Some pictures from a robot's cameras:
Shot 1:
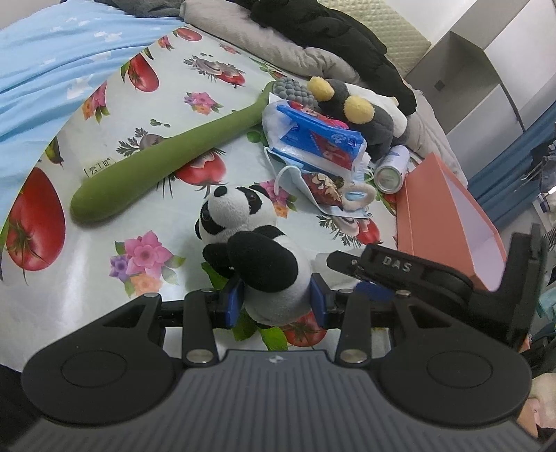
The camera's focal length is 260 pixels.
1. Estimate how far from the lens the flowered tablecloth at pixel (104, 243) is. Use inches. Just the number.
7.0
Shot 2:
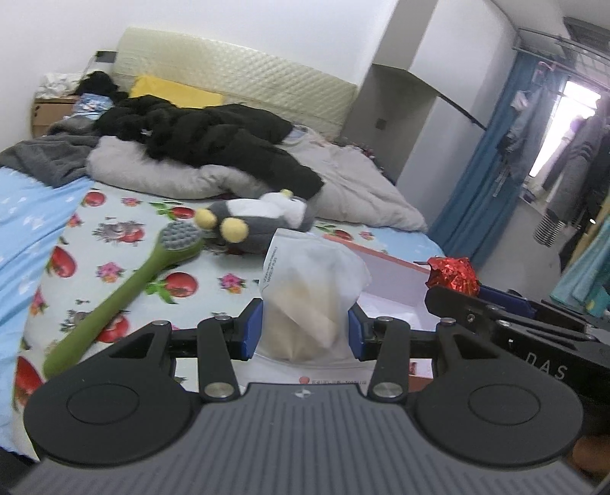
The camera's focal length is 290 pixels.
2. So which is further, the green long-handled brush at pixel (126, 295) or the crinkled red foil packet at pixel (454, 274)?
green long-handled brush
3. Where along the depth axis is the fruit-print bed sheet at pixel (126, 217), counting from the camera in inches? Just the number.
23.6
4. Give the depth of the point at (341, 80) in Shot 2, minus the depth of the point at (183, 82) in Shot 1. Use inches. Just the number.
64.8
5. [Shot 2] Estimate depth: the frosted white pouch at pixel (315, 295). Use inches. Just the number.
5.4
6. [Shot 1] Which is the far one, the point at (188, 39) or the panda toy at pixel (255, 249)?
point at (188, 39)
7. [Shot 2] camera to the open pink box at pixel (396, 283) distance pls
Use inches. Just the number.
26.8
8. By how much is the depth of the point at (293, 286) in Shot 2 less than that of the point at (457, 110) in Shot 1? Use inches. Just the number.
60.5
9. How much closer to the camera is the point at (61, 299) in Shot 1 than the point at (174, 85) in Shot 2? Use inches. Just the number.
57.1
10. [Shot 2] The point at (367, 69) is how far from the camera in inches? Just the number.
79.1
